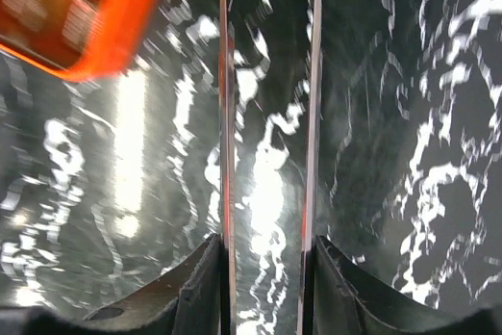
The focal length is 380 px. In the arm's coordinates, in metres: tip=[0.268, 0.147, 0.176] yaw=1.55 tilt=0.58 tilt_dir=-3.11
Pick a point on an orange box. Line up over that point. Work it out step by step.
Orange box: at (78, 32)
Going straight down, the gripper lands at: (276, 160)
Offset right in the image ~ -0.141 m
Offset up in the image ~ 0.097 m
Image right, in the arm's axes = (cos(yaw), sin(yaw)) = (cos(1.55), sin(1.55)) = (0.021, 1.000)
Image up, in the arm's axes = (-sin(yaw), cos(yaw)) = (-1.000, 0.021)
Move = offset right * image right + offset up * image up = -0.141 * (0.021, 1.000) + 0.097 * (-1.000, 0.021) = (-0.100, -0.139) m
Goal = tip + move = (0.268, 0.147) + (-0.100, -0.139) = (0.168, 0.008) m
Length of the move = sqrt((-0.100)**2 + (-0.139)**2) = 0.171 m
Lined up to begin with (within 0.02 m)? 0.171 >= 0.02, so no
